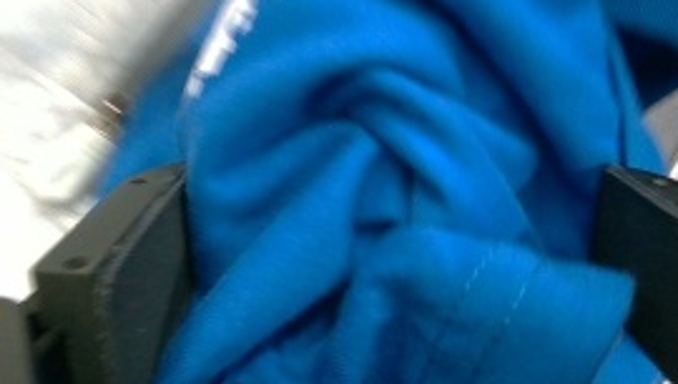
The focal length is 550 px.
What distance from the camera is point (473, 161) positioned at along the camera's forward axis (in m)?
0.084

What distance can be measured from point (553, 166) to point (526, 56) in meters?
0.020

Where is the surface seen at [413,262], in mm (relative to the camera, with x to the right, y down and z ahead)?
(10, 10, 75)

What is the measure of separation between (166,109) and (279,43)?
0.148 ft

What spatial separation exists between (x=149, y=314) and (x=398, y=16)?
0.191 feet

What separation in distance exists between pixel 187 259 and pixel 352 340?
3.1cm

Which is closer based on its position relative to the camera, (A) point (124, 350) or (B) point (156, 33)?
(A) point (124, 350)

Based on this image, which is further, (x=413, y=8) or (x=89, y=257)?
(x=413, y=8)

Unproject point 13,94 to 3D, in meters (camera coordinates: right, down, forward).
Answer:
(-0.080, -0.024, 0.133)

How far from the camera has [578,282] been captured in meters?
0.076

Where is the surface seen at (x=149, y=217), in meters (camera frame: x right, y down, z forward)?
(-0.027, 0.004, 0.078)

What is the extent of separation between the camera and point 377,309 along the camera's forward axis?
0.252ft

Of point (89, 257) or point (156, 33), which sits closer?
point (89, 257)

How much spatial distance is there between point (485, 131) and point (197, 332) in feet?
0.176

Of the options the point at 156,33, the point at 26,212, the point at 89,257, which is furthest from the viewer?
the point at 156,33

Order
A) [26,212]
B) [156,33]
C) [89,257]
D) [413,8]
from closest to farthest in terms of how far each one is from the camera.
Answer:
1. [89,257]
2. [413,8]
3. [26,212]
4. [156,33]

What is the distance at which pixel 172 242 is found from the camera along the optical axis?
0.083 m

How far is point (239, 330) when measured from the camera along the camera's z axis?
79mm

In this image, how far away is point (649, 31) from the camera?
0.101 meters

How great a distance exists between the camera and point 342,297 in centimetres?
8.2

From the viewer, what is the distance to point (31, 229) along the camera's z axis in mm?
121

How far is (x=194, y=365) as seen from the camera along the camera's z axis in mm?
78

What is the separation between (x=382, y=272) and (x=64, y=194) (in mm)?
86
